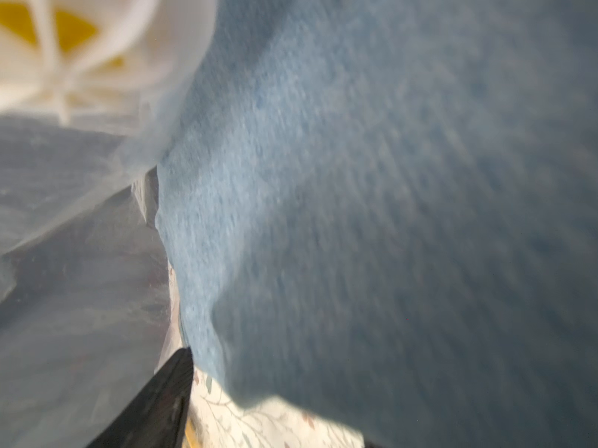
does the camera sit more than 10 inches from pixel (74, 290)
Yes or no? Yes
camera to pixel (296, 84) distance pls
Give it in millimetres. 67 millimetres
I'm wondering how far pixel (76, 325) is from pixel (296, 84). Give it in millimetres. 556 millimetres
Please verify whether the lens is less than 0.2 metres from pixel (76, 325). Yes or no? No
